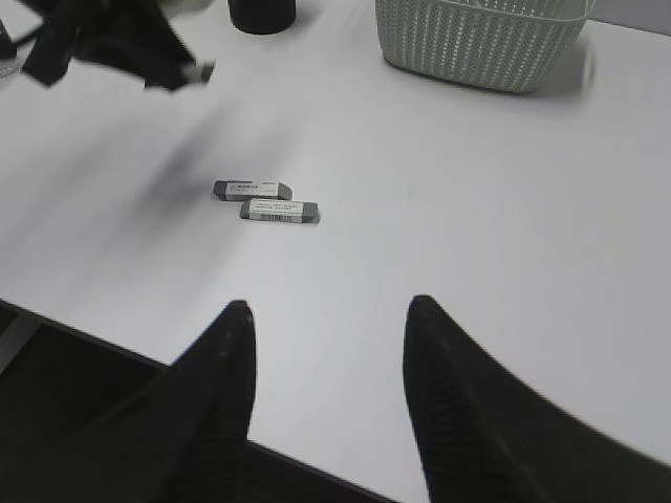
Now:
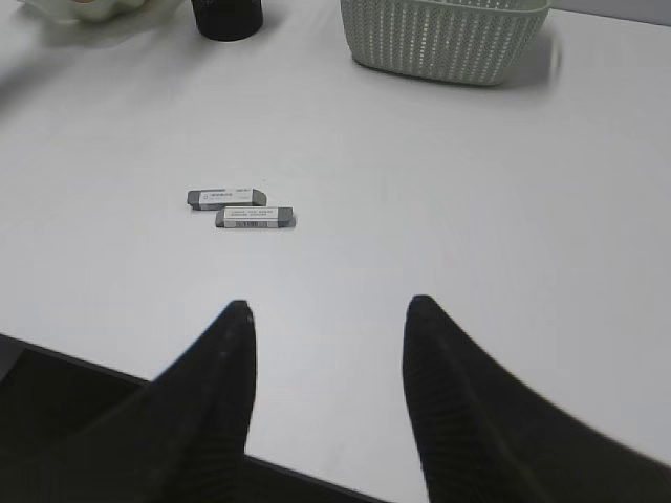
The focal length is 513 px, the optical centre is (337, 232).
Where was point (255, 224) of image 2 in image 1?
[279, 218]
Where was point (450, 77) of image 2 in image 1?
[481, 82]
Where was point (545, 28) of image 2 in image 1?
[580, 39]
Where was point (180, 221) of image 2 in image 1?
[206, 210]
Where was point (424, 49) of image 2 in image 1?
[457, 53]
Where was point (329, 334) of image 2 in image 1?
[347, 332]
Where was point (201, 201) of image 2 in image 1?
[228, 192]
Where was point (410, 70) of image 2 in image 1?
[441, 73]
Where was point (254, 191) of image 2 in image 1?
[280, 184]
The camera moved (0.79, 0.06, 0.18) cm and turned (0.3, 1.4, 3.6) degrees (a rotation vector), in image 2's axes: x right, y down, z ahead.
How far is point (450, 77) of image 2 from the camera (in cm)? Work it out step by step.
Same point in image 1: (481, 82)
Lens distortion: small
Corrected for the turn = (481, 82) rotated by (-0.3, -1.4, -3.6) degrees = (458, 78)
Disparity in x = 458 - 450 = 8 px, too small to triangulate
Depth ≈ 51.5 cm
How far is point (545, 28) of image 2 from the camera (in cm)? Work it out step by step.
Same point in image 1: (580, 39)
Lens distortion: small
Corrected for the turn = (580, 39) rotated by (-0.3, -1.4, -3.6) degrees = (552, 30)
Disparity in x = 552 - 545 = 7 px, too small to triangulate
Depth ≈ 58.0 cm
